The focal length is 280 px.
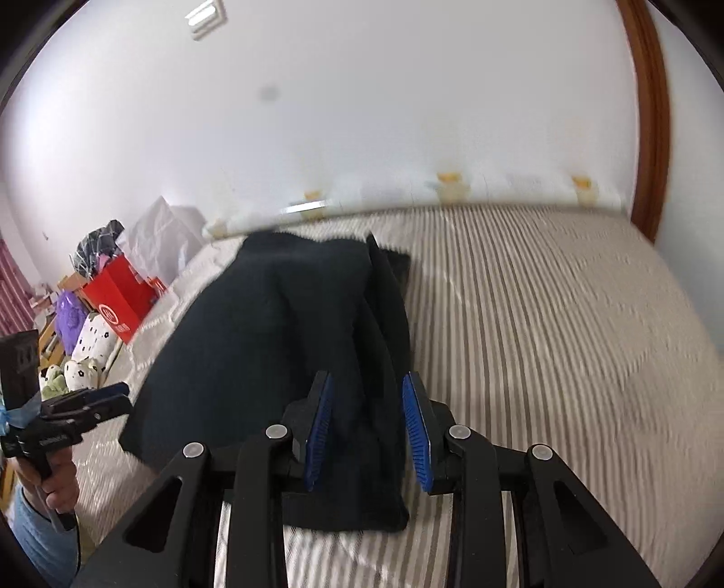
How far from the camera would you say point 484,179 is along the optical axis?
0.397 metres

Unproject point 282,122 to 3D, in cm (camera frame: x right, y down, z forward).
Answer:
(-15.6, -35.0, 42.4)

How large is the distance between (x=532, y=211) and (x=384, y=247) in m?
0.264

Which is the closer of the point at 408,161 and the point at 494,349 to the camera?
the point at 494,349

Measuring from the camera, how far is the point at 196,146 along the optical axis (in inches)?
18.42

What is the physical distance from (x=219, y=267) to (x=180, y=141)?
348mm

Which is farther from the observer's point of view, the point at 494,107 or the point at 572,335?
the point at 494,107

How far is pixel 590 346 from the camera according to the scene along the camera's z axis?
19.9 cm

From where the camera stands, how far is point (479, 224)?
0.383m

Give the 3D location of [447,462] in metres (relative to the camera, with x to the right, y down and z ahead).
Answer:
(0.024, 0.045, 0.070)

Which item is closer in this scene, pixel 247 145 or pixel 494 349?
pixel 494 349

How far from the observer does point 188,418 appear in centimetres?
16.7

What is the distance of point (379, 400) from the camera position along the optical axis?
17.2 centimetres

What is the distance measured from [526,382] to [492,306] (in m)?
0.092

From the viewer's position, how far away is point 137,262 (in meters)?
0.546

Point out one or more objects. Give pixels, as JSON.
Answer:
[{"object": "dark navy garment", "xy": [289, 334]}, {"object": "red shopping bag", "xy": [120, 296]}]

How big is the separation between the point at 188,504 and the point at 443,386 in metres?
0.204

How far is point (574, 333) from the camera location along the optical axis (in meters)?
0.214
